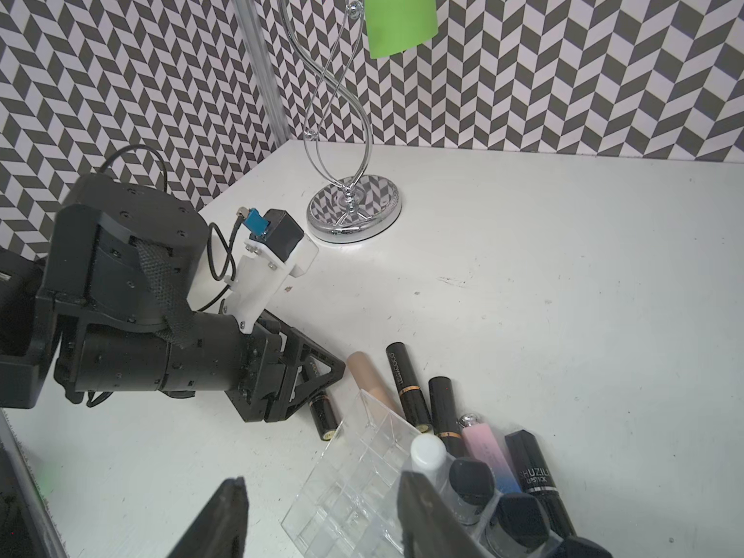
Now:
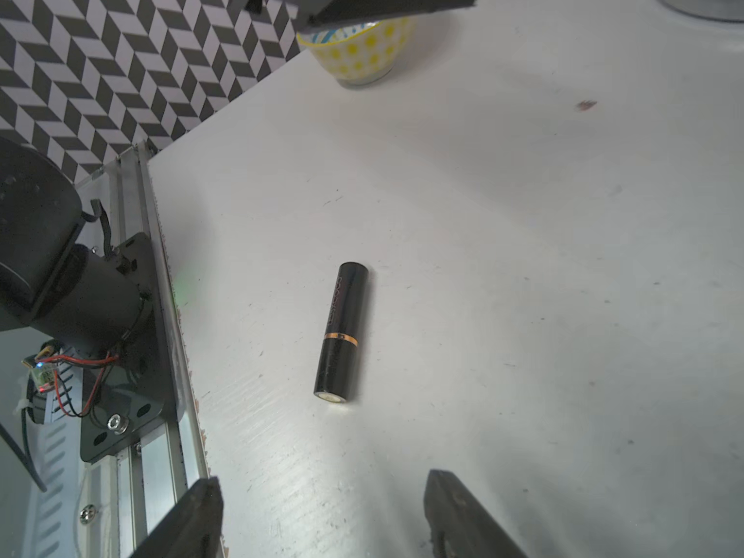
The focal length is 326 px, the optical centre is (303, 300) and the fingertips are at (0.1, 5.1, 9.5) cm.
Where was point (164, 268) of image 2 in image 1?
[23, 470]
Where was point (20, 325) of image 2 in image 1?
out of view
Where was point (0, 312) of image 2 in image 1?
out of view
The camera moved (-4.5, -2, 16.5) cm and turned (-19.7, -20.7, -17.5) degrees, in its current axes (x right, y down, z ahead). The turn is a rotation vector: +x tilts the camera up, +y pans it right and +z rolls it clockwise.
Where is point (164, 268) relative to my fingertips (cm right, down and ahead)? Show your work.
Same point in image 1: (23, 470)
Lens distortion: small, but non-square pixels can throw off triangulation
Estimated depth ≈ 29.7 cm
Right of the camera ≈ -12.8 cm
Down from the camera ≈ -2.8 cm
From the fingertips = (right, down, depth) − fingertips = (-12.8, -2.8, 29.7) − (0.1, 5.1, 9.5) = (-12.9, -7.9, 20.2) cm
Between the fingers? no
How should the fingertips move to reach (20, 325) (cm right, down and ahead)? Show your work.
Same point in image 1: out of view, so can't triangulate
Estimated depth ≈ 18.5 cm
Right of the camera ≈ -16.2 cm
Down from the camera ≈ 1.3 cm
From the fingertips = (right, down, depth) − fingertips = (-16.2, 1.3, 18.5) − (0.1, 5.1, 9.5) = (-16.3, -3.8, 9.0) cm
Between the fingers? no
